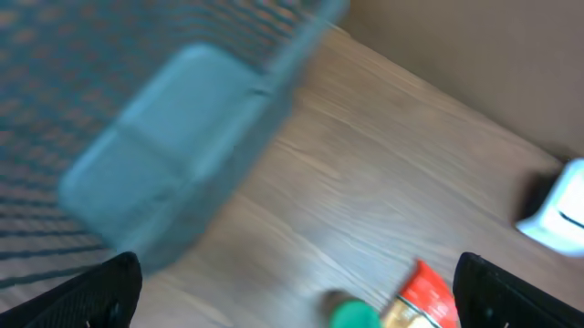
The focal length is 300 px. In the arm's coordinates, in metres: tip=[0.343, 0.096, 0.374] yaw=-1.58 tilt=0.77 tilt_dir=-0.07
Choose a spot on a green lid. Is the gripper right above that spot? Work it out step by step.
Green lid: pixel (356, 314)
Where the gripper would land: (275, 262)
Offset right in the image ~ 0.102 m
Offset up in the image ~ -0.061 m
Image right, in the arm's axes = (cos(yaw), sin(yaw)) = (cos(-1.58), sin(-1.58)) = (-0.009, -1.000)
Image up, in the arm's axes = (-sin(yaw), cos(yaw)) = (1.000, -0.009)
Move = offset right * image right + offset up * image up = 0.102 * (-0.009, -1.000) + (-0.061) * (1.000, -0.009) = (-0.062, -0.101) m
Goal = tip + move = (0.343, 0.096) + (-0.062, -0.101) = (0.281, -0.005) m
Length of the move = sqrt((-0.062)**2 + (-0.101)**2) = 0.119 m
Lined up (within 0.02 m)? 0.119 >= 0.02, so no
